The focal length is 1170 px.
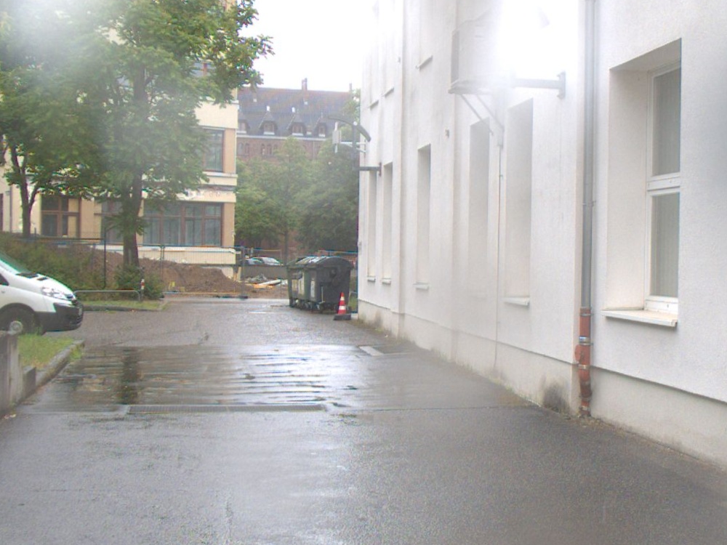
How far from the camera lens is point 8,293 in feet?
67.5

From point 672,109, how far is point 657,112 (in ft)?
0.81

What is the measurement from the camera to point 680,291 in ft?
37.4

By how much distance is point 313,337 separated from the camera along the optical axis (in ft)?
73.9

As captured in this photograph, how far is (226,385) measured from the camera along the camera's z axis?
1519 cm

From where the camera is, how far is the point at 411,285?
2111 centimetres

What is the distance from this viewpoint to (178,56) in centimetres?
3677

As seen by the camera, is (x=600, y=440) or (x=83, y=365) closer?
(x=600, y=440)

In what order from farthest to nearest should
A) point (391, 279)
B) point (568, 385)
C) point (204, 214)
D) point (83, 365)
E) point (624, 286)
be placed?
point (204, 214)
point (391, 279)
point (83, 365)
point (568, 385)
point (624, 286)

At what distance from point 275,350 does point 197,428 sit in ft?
27.0

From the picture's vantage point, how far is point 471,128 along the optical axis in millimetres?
16552

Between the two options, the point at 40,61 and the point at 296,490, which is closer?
the point at 296,490

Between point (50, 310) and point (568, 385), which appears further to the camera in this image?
point (50, 310)

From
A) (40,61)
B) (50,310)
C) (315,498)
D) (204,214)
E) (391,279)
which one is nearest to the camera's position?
(315,498)

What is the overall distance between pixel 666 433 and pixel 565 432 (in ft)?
3.27

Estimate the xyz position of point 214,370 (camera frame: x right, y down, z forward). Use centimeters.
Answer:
(-210, 133, 1690)

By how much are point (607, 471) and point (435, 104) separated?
11.2 metres

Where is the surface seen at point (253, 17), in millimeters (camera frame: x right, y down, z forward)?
(-3741, -8314, 40359)

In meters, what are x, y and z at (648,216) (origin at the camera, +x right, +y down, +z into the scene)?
(2.80, -0.52, 11.40)

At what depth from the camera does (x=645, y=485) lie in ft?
26.8

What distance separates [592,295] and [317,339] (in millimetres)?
10611

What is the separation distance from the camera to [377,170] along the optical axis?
2467cm

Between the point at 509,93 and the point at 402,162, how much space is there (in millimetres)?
7171
